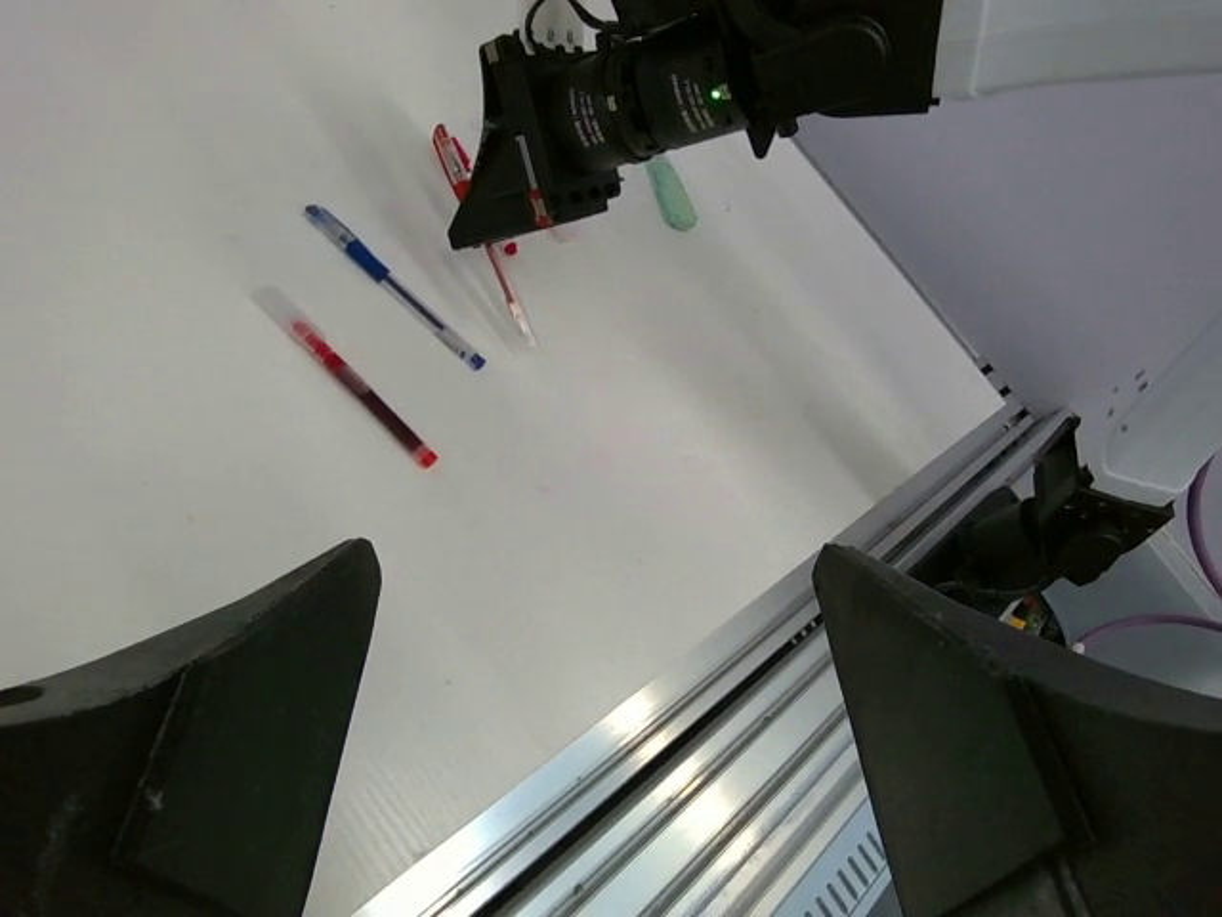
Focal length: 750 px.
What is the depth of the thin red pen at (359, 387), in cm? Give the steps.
Actual span ≈ 14.4 cm
Endpoints: (263, 291), (435, 463)
Span in pixels = sqrt((435 - 263)^2 + (463 - 291)^2) = 243 px
Distance = focal length * actual span / span in pixels = 750 * 14.4 / 243 = 44.4 cm
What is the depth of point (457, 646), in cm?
38.4
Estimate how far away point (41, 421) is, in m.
0.35
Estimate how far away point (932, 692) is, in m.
0.10
